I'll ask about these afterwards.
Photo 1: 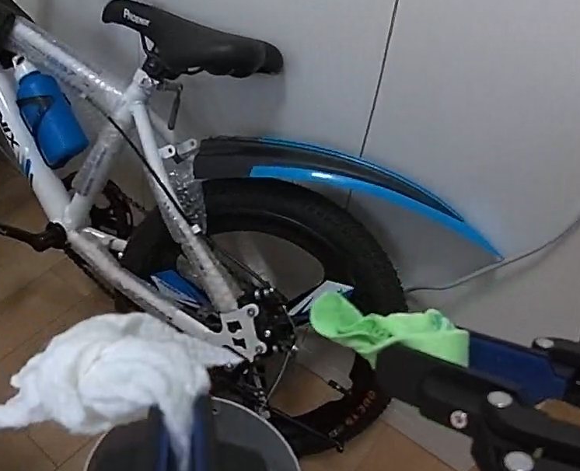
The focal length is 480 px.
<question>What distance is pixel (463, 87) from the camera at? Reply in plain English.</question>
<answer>In this image, the depth of pixel (463, 87) is roughly 48.0 cm.</answer>
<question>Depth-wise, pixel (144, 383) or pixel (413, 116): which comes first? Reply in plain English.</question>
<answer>From the camera's viewpoint, the closer of pixel (144, 383) and pixel (413, 116) is pixel (144, 383).</answer>
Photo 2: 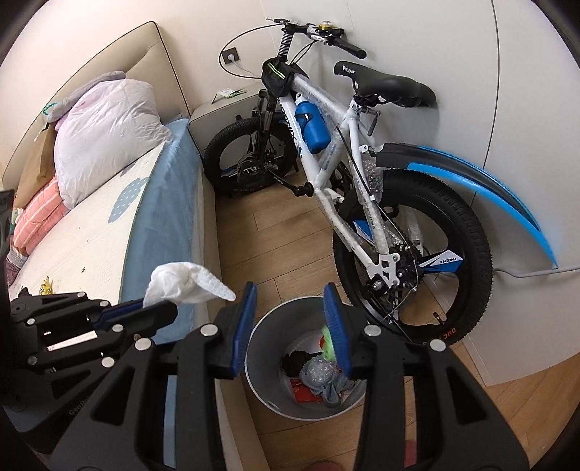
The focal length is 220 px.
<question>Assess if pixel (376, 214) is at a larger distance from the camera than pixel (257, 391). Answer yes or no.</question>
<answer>yes</answer>
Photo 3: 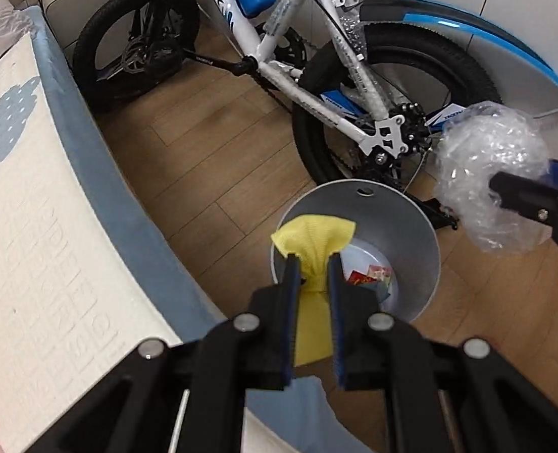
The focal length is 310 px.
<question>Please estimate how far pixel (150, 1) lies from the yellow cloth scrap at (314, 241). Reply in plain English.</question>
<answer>Between pixel (150, 1) and the yellow cloth scrap at (314, 241), the distance is 82.8 cm.</answer>
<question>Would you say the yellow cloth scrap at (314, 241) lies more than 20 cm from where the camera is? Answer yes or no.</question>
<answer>no</answer>
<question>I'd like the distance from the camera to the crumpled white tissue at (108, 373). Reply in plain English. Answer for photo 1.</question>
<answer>The crumpled white tissue at (108, 373) has a depth from the camera of 10.8 cm.</answer>
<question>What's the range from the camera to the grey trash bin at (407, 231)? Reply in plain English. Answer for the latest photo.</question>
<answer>Looking through the camera, the grey trash bin at (407, 231) is about 46.1 cm away.</answer>
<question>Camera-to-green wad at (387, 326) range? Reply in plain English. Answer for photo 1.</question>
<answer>Relative to the camera, the green wad at (387, 326) sits at a depth of 15.3 cm.</answer>
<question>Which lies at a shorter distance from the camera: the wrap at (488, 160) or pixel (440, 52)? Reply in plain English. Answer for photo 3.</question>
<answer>In the comparison between the wrap at (488, 160) and pixel (440, 52), the closer to the camera is the wrap at (488, 160).</answer>
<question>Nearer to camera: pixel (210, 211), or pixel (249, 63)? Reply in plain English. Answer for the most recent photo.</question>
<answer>Pixel (210, 211) and pixel (249, 63) differ in depth, and the closer of them is pixel (249, 63).</answer>
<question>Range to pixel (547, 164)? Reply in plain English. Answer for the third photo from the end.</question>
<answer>In camera coordinates, pixel (547, 164) has a depth of 46.0 cm.</answer>
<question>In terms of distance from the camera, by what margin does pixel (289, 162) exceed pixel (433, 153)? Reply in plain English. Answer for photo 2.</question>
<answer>Along the depth axis, pixel (289, 162) lies beyond pixel (433, 153) by 73.8 cm.</answer>
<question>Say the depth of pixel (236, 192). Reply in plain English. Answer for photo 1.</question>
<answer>The camera is separated from pixel (236, 192) by 58.7 cm.</answer>
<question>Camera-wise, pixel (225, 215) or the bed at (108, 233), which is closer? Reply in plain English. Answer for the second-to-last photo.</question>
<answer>Between the bed at (108, 233) and pixel (225, 215), the nearer to the camera turns out to be the bed at (108, 233).</answer>
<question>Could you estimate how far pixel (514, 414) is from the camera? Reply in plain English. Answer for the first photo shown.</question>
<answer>Along the camera's viewing axis, pixel (514, 414) is 10.4 cm out.</answer>
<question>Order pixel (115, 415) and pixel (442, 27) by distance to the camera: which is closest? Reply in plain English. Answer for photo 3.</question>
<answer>Of pixel (115, 415) and pixel (442, 27), the one in front from the camera's view is pixel (115, 415).</answer>
